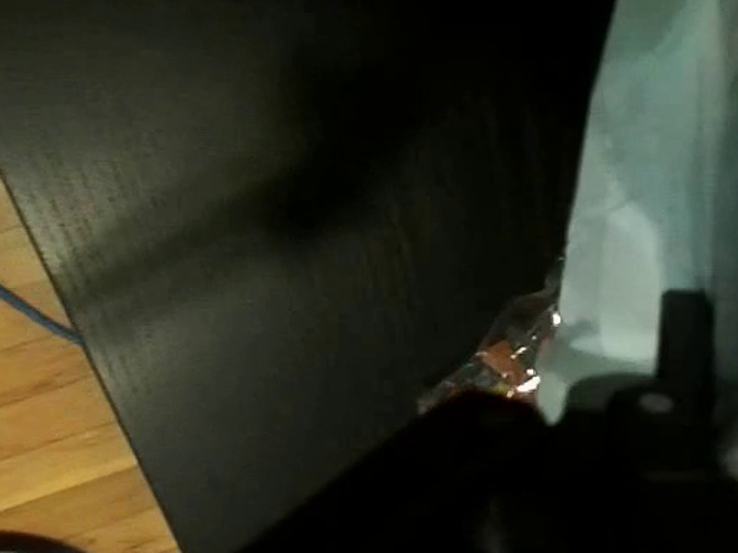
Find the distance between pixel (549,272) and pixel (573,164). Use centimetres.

approx. 5.0 cm

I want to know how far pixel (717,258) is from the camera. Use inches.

approx. 5.6 in

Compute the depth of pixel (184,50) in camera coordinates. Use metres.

approx. 0.417 m

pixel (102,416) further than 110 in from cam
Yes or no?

no

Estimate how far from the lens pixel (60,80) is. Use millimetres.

approx. 417 mm

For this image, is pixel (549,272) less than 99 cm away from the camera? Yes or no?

yes

